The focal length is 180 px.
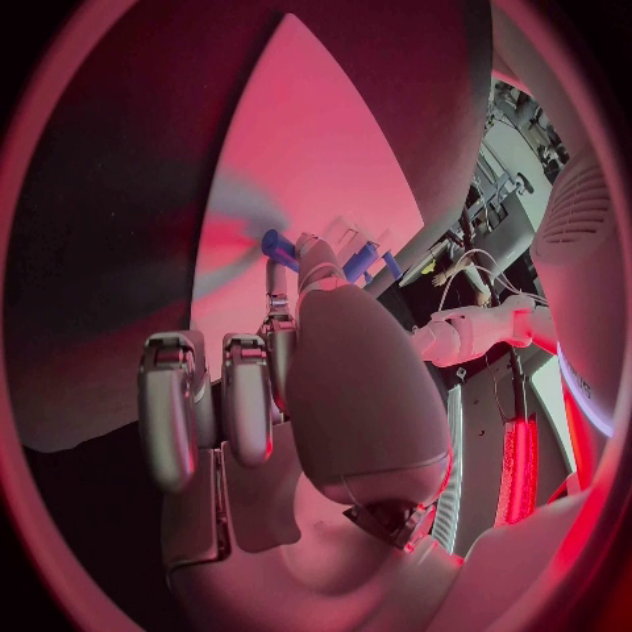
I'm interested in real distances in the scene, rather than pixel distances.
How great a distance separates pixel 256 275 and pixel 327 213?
71 mm

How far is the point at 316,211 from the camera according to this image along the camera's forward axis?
0.124 meters

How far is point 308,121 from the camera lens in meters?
0.067

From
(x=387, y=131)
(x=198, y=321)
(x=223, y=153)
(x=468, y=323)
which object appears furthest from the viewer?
(x=468, y=323)

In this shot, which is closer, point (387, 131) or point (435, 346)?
point (387, 131)

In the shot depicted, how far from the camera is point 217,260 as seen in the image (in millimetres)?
107

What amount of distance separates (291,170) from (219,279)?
3.16 inches

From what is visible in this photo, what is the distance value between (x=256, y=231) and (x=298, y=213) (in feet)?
0.102

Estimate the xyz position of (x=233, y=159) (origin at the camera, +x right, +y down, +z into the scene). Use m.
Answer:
(-0.035, -0.057, 0.065)

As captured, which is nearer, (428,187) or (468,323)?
(428,187)

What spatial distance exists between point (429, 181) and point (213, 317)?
0.285m

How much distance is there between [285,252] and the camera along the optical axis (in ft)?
0.388

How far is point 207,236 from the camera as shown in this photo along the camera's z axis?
0.088 metres

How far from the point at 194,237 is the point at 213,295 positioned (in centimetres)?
5.2

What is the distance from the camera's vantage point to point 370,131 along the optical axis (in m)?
0.085

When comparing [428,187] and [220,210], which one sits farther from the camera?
[428,187]

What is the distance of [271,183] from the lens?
87mm

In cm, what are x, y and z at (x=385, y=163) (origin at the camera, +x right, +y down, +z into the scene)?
(5.9, -9.7, 11.6)

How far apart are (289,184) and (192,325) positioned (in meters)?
0.128

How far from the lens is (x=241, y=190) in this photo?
0.262 ft

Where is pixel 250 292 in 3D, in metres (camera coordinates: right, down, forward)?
(-0.056, -0.016, 0.159)

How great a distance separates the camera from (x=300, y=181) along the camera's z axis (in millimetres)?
95

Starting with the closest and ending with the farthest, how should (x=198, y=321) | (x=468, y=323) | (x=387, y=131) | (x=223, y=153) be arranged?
(x=223, y=153) → (x=387, y=131) → (x=198, y=321) → (x=468, y=323)
